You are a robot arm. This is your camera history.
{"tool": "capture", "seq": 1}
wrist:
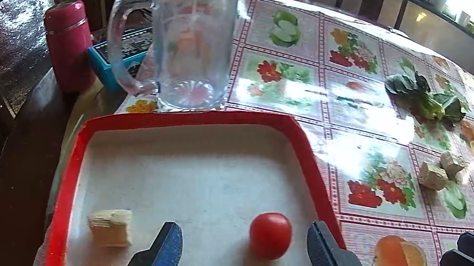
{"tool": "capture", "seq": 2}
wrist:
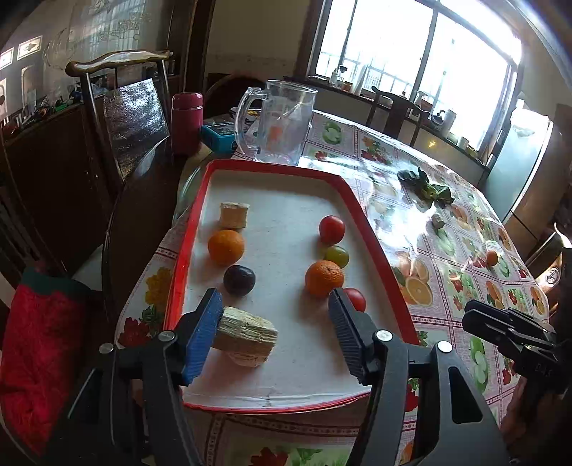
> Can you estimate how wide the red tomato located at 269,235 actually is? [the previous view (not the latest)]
3.0 cm
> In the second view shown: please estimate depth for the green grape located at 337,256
22.0 cm
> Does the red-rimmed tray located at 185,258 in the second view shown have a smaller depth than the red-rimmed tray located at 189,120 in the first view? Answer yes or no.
Yes
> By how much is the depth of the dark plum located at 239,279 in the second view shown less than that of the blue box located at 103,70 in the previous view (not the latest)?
8.4 cm
